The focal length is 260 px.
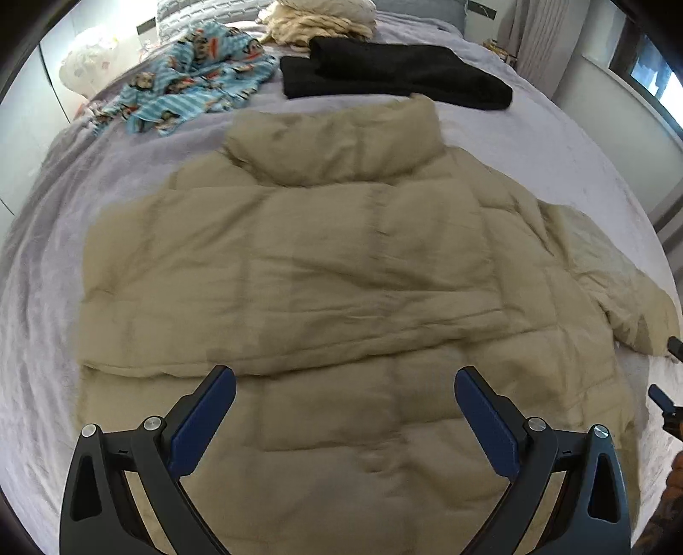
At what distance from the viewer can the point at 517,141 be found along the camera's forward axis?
1.122 ft

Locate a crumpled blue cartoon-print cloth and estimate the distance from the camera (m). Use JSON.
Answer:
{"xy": [192, 89], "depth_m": 0.355}

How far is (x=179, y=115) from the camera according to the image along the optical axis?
32.1cm

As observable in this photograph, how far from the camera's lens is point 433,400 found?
159 millimetres

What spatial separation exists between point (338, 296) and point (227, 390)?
0.323ft

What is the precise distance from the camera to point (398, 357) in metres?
0.171

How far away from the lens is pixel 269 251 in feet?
0.611

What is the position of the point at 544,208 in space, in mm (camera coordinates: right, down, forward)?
(233, -96, 231)

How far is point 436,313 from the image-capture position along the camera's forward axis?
0.598 ft

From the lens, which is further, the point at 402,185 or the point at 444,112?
the point at 444,112

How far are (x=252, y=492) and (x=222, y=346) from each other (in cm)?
9.9

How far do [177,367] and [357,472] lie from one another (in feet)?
0.463

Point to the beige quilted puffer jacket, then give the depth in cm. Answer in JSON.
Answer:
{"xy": [333, 273], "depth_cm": 18.3}

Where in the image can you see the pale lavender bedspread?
(43, 265)

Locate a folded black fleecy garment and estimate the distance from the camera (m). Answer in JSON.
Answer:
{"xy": [396, 74], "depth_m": 0.357}

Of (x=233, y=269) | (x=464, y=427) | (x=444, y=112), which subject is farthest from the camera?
(x=444, y=112)

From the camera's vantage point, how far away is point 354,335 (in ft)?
0.544

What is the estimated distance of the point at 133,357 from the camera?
0.154 meters

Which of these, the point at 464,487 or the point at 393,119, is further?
the point at 393,119

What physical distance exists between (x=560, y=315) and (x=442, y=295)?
0.119 metres

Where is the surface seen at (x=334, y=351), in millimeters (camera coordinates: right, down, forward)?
(-5, 38, 164)
